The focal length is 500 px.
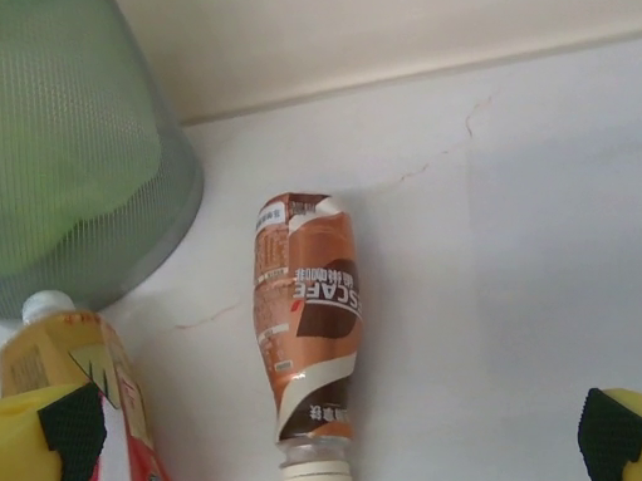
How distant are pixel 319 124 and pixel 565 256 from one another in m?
0.233

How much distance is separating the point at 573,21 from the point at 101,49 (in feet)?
1.236

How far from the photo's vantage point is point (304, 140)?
422 millimetres

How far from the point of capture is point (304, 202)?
0.937 feet

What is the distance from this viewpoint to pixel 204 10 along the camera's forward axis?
0.433 metres

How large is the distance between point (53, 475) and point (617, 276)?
0.277m

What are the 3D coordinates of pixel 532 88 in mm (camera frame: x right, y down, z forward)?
(167, -120, 383)

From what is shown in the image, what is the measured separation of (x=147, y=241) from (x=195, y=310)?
6.2 centimetres

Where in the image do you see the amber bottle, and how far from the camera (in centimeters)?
(50, 354), 25.9 centimeters

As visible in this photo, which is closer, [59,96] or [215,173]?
[59,96]

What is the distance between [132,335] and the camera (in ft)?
1.106

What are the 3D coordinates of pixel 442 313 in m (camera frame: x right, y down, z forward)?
(0.070, 0.042, 0.282)

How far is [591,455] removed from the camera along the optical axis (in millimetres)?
91

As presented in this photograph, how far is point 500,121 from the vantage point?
369 mm

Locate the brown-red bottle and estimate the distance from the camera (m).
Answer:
[312, 310], 0.246 m

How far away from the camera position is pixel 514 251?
29.4 centimetres

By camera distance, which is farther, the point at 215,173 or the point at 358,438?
the point at 215,173

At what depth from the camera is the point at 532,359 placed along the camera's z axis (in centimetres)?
25.0

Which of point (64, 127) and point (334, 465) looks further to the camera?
point (64, 127)

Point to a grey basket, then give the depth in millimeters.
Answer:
(48, 172), 279 millimeters
